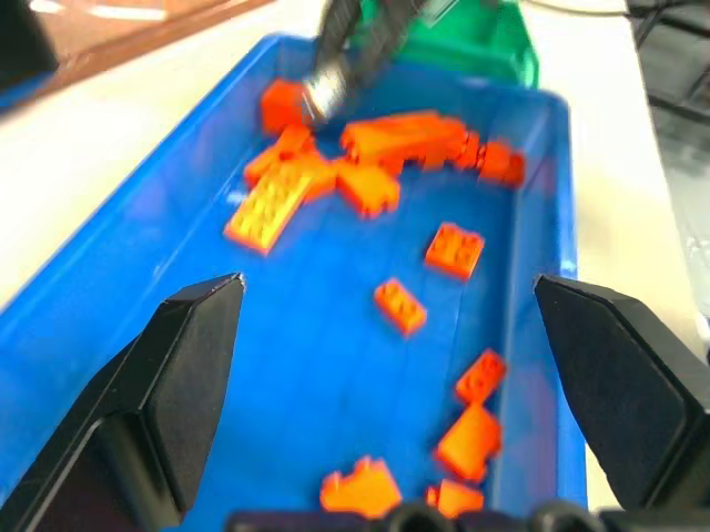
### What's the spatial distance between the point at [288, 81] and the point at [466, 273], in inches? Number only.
8

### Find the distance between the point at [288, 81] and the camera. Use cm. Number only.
33

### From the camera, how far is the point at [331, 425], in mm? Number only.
201

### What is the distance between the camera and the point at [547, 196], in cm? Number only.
25

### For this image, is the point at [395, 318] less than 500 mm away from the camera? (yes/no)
Yes.

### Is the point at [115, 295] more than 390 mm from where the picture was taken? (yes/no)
No.

